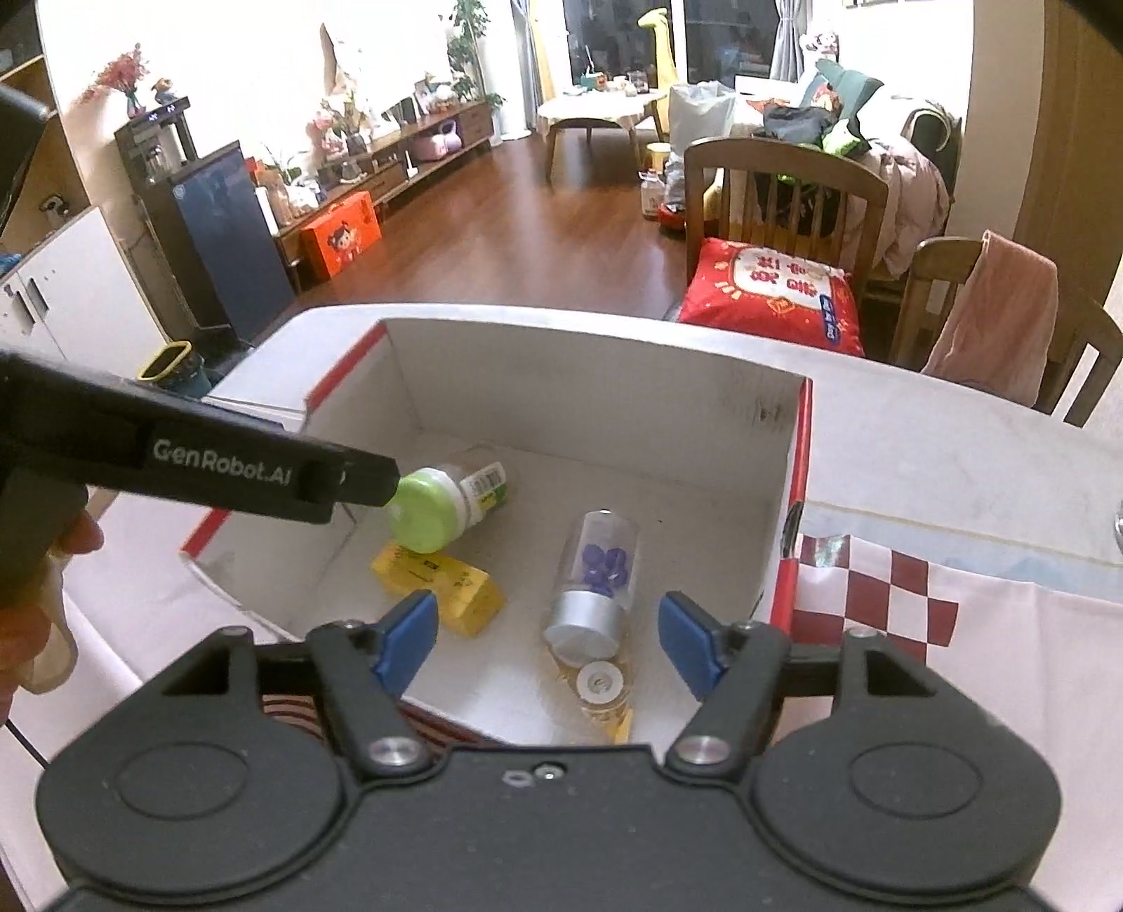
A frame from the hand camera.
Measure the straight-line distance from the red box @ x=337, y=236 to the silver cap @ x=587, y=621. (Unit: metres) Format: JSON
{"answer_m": 2.750}
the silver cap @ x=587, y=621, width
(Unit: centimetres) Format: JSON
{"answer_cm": 3.6}
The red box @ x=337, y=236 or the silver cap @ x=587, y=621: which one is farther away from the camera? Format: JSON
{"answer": "red box"}
